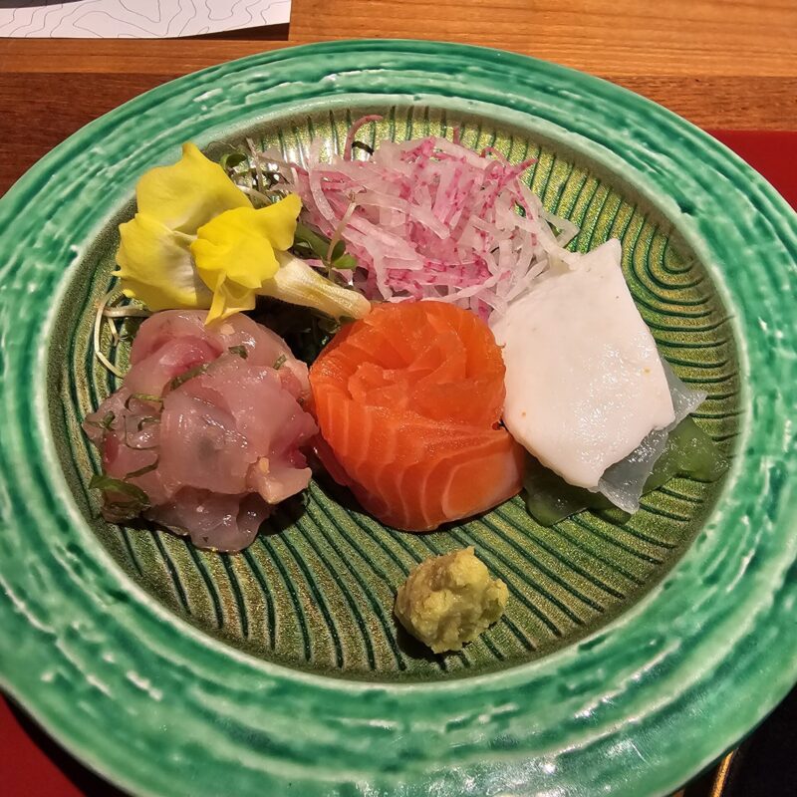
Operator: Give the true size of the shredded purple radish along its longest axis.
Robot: 7.8 centimeters.
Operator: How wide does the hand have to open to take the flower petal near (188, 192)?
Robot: 2.3 centimeters.
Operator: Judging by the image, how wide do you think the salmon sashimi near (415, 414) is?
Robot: 5.1 centimeters.
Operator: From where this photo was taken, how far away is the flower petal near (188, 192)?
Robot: 24.2 centimeters.
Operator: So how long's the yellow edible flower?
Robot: 5.6 centimeters.
